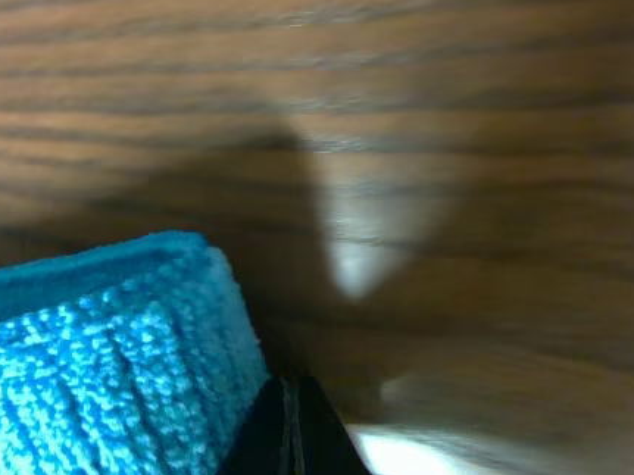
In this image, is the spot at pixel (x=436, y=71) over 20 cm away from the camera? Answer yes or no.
no
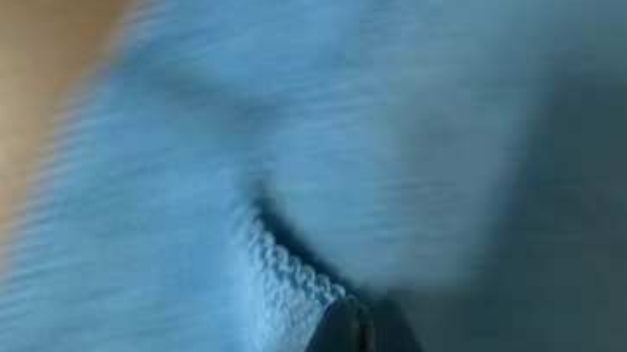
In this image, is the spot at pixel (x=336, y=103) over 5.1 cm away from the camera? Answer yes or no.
yes
